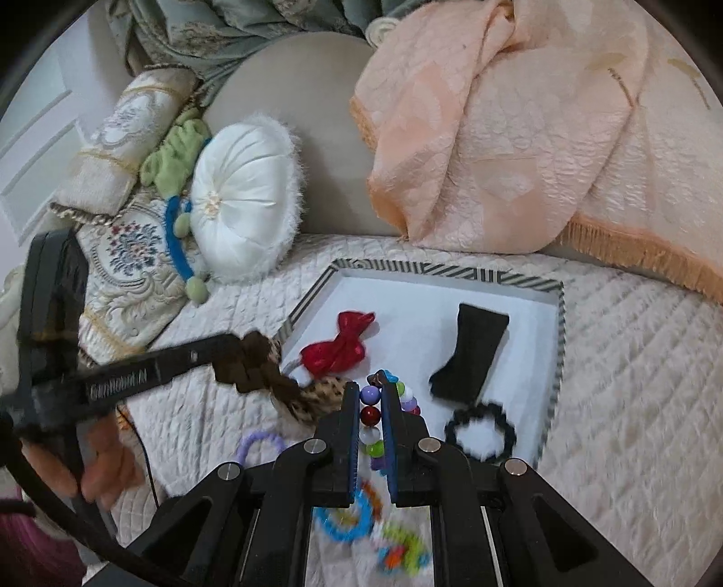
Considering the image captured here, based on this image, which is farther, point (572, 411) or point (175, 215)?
point (175, 215)

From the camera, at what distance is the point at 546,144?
0.226 metres

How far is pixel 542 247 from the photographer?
0.318 meters

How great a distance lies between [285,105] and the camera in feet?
1.436

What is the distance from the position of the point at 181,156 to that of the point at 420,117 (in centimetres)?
73.5

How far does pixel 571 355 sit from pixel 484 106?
1.056ft

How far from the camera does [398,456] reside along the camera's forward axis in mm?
77

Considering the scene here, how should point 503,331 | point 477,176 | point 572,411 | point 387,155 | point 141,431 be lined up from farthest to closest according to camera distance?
point 141,431
point 387,155
point 477,176
point 503,331
point 572,411

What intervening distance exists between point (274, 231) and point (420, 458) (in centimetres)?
49.6

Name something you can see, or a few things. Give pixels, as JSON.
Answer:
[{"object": "multicoloured bead bracelet", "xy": [369, 397]}]

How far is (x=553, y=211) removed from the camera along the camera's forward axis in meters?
0.266

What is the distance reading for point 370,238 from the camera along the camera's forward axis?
54.9 cm

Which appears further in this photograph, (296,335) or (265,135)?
(265,135)

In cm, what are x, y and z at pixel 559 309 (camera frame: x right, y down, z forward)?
(21.2, -1.2, 24.9)

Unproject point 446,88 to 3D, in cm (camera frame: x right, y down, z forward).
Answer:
(10.9, -30.5, 25.8)

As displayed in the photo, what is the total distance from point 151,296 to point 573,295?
0.865 m

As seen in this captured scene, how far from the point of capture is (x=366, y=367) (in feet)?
1.037

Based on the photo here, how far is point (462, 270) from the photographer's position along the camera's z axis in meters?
0.325
